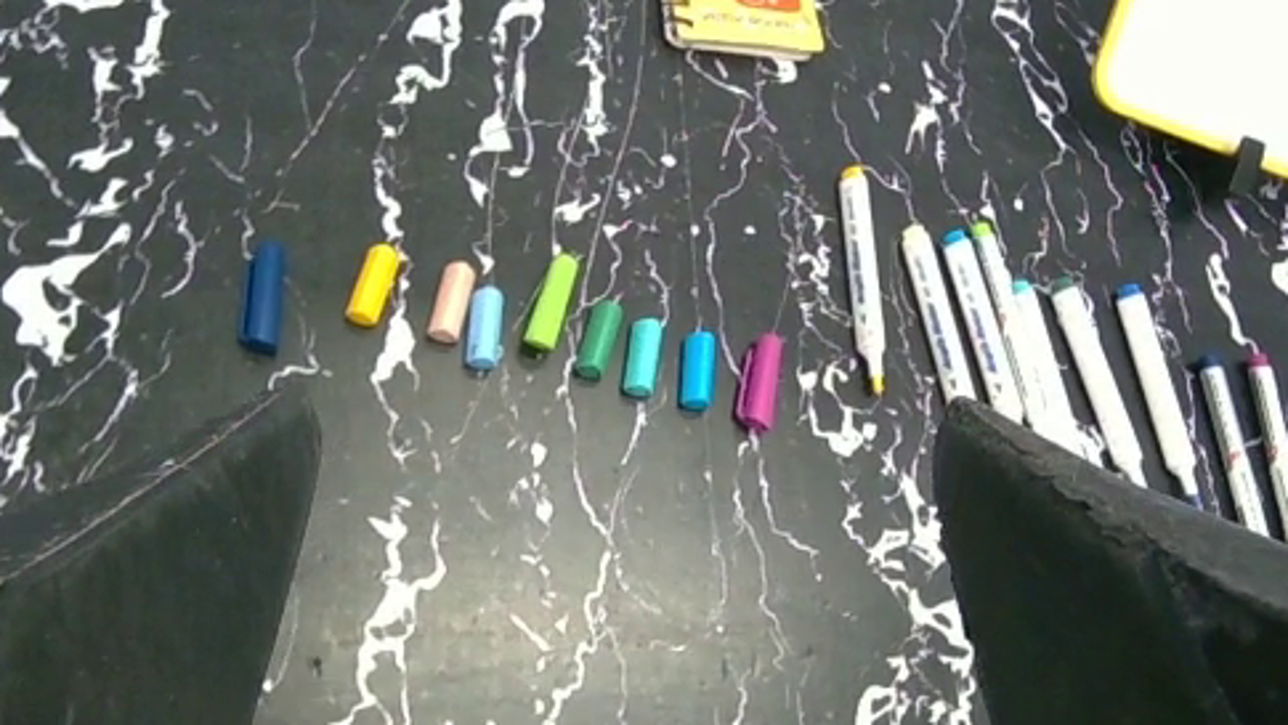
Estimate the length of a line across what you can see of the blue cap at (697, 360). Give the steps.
Real size: about 3.3 cm
Opposite edges: (694, 411), (700, 331)
Size in pixels = sqrt((700 - 694)^2 + (411 - 331)^2) = 80 px
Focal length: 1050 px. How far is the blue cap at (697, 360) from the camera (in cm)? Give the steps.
Depth = focal length * real size / size in pixels = 1050 * 3.3 / 80 = 43.3 cm
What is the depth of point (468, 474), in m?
0.39
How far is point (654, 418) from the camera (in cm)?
42.2
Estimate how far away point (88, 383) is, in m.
0.36
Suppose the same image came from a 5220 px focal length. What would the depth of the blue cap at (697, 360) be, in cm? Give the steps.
Depth = focal length * real size / size in pixels = 5220 * 3.3 / 80 = 215.3 cm
